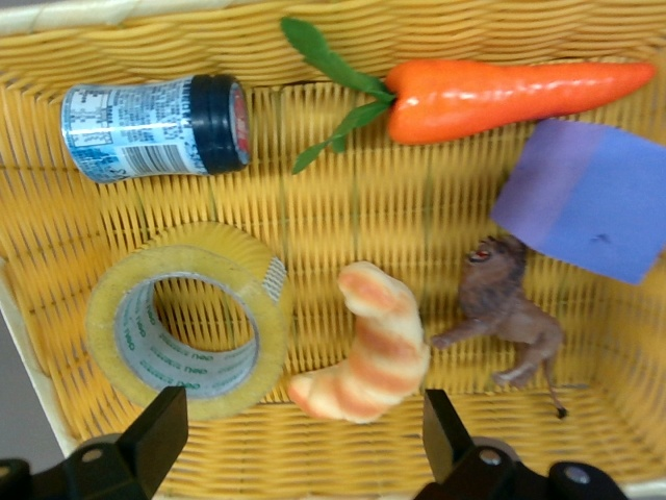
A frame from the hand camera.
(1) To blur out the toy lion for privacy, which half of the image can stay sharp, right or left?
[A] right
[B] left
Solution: [B]
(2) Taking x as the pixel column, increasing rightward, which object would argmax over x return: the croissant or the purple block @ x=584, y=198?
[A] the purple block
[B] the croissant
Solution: [A]
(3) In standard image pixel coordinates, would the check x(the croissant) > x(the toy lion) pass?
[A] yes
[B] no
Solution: [B]
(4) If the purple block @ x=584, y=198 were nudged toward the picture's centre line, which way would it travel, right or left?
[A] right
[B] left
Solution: [B]
